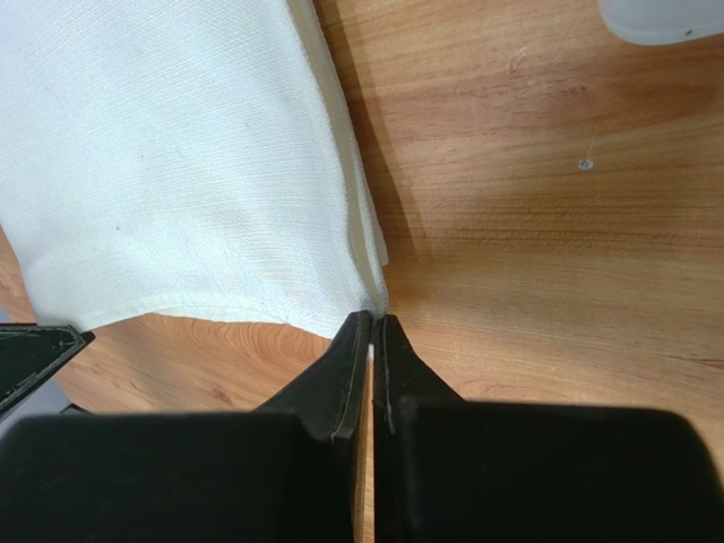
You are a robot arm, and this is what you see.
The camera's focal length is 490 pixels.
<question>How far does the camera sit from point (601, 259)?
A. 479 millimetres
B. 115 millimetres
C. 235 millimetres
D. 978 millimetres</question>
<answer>B</answer>
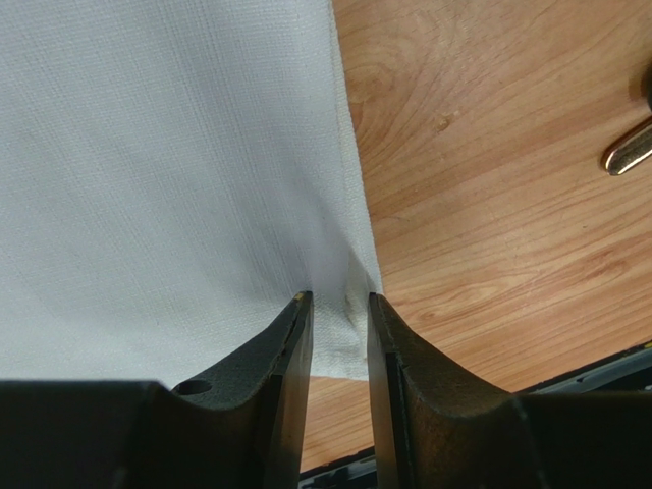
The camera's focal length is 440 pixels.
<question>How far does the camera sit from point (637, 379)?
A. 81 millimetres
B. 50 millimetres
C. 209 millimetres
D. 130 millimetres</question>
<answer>C</answer>
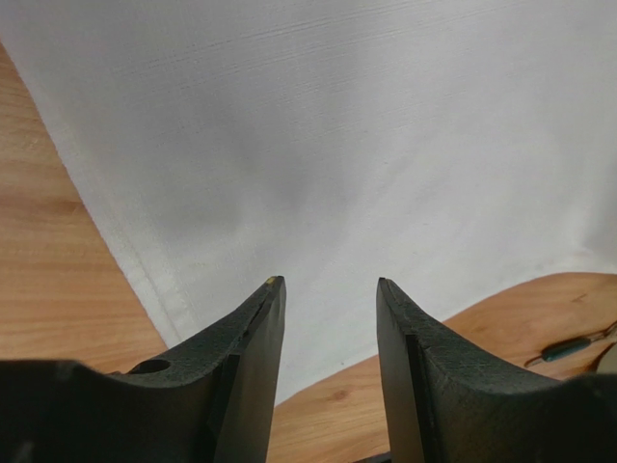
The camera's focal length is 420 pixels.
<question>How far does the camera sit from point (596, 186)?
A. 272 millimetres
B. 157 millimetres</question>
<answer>A</answer>
